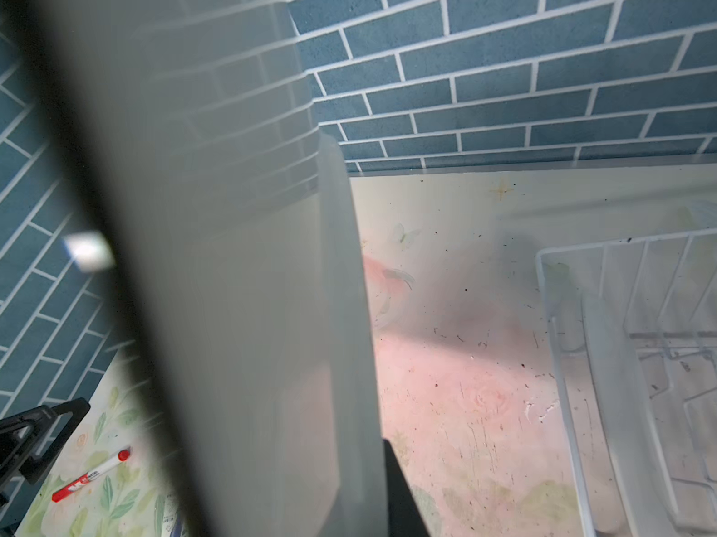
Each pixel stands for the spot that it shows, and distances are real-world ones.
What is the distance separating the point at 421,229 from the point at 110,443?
615 mm

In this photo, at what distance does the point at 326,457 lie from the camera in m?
0.336

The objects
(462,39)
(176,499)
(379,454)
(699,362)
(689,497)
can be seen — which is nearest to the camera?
(379,454)

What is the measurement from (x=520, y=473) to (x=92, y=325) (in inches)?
30.24

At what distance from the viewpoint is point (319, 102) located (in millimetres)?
503

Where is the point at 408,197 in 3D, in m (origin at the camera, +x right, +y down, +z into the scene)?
(0.081, -0.106, 0.508)

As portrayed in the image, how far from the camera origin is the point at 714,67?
0.321 meters

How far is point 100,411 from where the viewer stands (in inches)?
21.32

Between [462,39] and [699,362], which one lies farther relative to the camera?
[462,39]

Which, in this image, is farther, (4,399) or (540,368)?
(4,399)

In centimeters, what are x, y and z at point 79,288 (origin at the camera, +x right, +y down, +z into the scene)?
(-54.6, 3.8, 58.4)

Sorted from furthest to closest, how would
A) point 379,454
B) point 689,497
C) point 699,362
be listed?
point 699,362 > point 689,497 > point 379,454

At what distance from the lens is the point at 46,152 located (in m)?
0.535

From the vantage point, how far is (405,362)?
0.387 metres

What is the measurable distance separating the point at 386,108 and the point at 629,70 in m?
0.280

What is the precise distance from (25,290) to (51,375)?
15.5cm

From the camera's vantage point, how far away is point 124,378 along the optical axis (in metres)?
0.560

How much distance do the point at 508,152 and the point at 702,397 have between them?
34.3 cm

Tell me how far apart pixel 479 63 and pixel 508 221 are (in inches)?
7.34

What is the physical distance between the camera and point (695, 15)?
294 mm

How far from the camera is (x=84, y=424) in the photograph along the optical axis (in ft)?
1.772

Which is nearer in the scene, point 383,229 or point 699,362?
point 699,362

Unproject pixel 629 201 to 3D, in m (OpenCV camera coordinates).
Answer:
(0.324, -0.074, 0.379)
